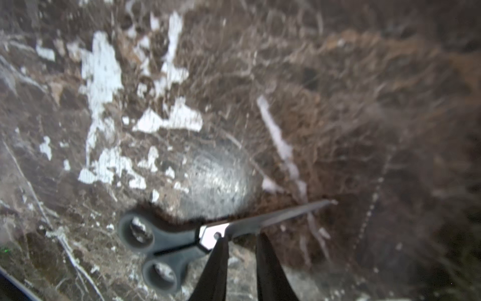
Along the gripper's forward direction, how far do the fingertips have left to the scissors seen at [179, 240], in centimeters?
Answer: 1.2 cm.
how far left-right is the scissors seen at [179, 240] relative to the hand
A) 3.9 cm right
B) 3.9 cm left
Answer: B) 3.9 cm left
